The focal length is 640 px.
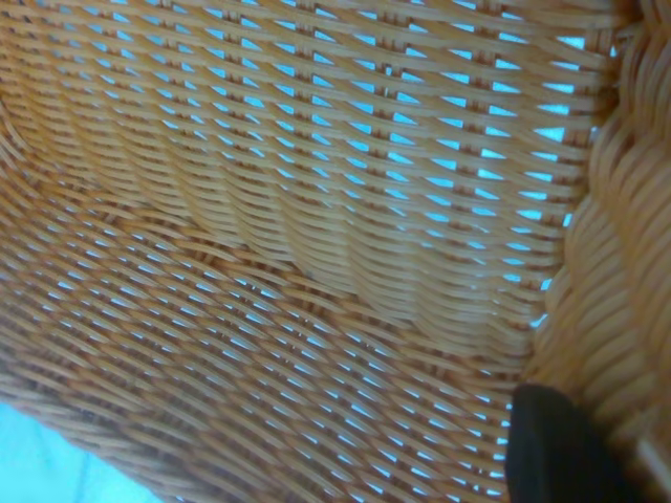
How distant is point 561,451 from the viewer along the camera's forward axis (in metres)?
0.094

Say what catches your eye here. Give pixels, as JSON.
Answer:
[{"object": "orange weave", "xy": [315, 210]}]

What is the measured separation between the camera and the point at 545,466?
0.300ft

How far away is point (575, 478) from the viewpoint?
0.087 metres
